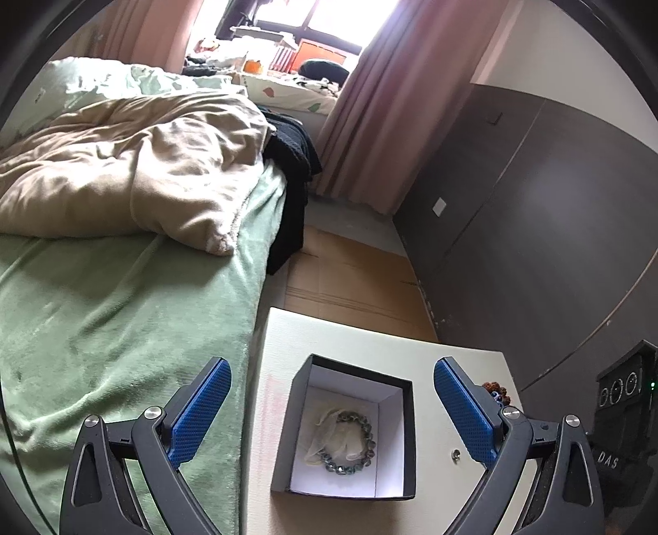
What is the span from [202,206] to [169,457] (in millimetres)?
314

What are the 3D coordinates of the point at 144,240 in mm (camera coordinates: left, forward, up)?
(248, 268, 62)

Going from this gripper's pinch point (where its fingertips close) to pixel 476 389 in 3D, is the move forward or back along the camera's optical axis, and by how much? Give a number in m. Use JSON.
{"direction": "back", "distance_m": 0.050}

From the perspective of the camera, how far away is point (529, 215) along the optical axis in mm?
691

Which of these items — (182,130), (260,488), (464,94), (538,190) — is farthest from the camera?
(464,94)

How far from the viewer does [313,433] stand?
0.204 meters

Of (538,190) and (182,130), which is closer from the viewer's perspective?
(182,130)

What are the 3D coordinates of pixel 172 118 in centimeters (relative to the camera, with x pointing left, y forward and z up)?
(35.7, 39.5, 37.8)

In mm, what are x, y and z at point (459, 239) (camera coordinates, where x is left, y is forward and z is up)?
(-598, 1054, 218)

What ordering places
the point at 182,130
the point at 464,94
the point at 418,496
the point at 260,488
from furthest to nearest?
the point at 464,94 → the point at 182,130 → the point at 418,496 → the point at 260,488

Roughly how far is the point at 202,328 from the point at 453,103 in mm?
1652

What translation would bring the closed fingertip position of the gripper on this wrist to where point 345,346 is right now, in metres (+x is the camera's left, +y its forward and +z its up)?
(-0.018, 0.165, -0.037)

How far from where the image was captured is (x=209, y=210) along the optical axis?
0.302m

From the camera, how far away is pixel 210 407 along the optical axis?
0.083 meters

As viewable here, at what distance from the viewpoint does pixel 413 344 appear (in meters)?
0.343

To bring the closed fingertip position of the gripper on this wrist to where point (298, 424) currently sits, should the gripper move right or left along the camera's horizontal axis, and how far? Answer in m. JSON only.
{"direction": "left", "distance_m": 0.023}

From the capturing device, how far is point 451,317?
3.311ft

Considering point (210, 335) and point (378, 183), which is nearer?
point (210, 335)

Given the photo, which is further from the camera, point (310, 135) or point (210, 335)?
point (310, 135)

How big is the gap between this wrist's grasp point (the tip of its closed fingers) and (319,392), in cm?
12.8

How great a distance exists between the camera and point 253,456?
0.565 feet

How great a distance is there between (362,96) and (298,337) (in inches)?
52.99

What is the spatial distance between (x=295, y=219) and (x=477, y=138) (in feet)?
3.386

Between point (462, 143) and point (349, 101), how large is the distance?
656mm

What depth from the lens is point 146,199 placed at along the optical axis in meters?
0.233

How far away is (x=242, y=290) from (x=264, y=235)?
0.140 m

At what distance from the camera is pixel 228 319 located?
10.28 inches
